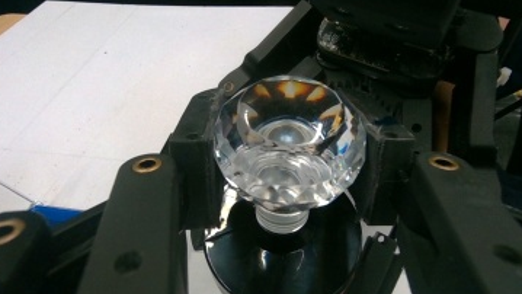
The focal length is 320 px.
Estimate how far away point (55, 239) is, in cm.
6.4
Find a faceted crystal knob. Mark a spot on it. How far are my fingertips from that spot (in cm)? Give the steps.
Where the fingertips would meet: at (277, 122), depth ≈ 10.8 cm
Faceted crystal knob: at (316, 125), depth ≈ 8.2 cm
Ahead = object depth − fingertip depth = 8.2 − 10.8 = -2.6 cm
Right of the fingertips ≈ 0.9 cm
Down from the fingertips ≈ 0.2 cm
Straight-line distance = √(ahead² + right² + down²) = √((-2.6)² + 0.9² + 0.2²) = 2.8 cm
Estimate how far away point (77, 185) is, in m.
0.24
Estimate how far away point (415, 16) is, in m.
0.08
